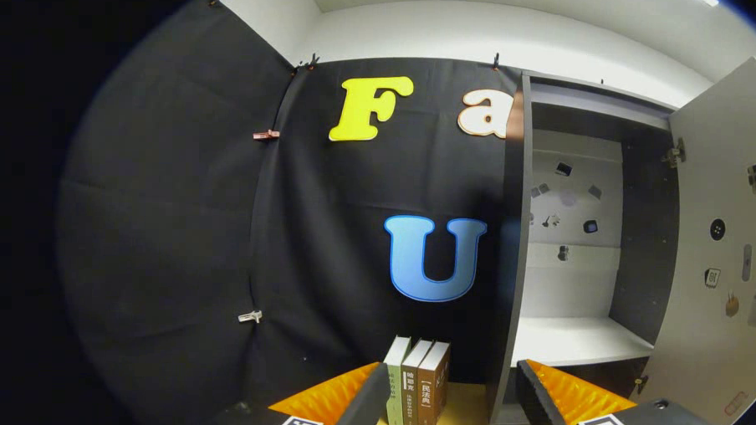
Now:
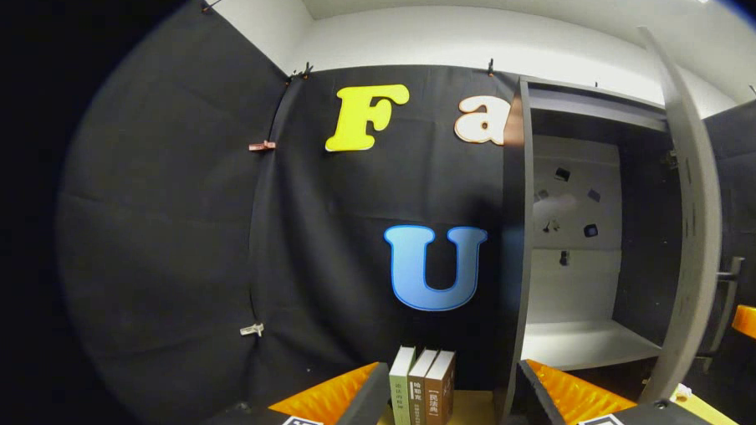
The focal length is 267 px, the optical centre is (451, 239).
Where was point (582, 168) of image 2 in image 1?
[584, 164]
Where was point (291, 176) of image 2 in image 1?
[294, 164]
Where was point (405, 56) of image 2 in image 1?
[411, 49]
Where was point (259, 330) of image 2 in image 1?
[257, 317]
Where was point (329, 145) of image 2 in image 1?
[333, 135]
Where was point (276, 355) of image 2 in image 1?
[273, 343]
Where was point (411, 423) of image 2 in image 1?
[403, 414]
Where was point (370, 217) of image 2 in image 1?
[370, 206]
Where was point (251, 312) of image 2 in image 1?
[250, 299]
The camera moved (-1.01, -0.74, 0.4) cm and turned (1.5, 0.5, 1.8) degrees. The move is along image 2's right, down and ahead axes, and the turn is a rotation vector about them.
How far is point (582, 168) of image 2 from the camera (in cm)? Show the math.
Match in image 1: (584, 164)
Lens distortion: too large to triangulate
Depth by eye ≈ 74.1 cm
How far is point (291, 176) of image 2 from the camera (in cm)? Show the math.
Match in image 1: (294, 164)
Lens distortion: too large to triangulate
Depth by eye ≈ 77.6 cm
